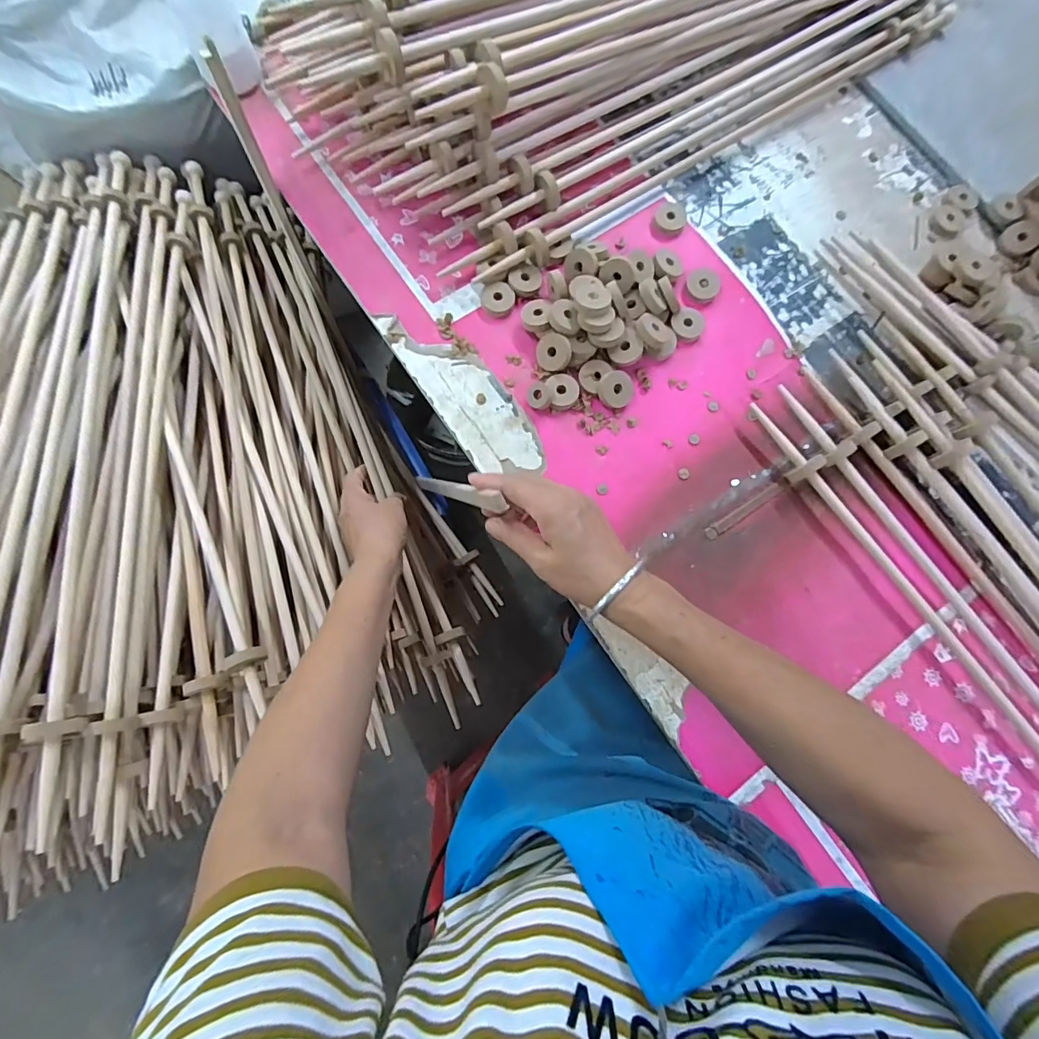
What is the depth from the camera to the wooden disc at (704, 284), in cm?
50.4
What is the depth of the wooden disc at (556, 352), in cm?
47.3
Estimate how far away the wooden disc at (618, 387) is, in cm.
47.4
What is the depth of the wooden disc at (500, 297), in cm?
49.7
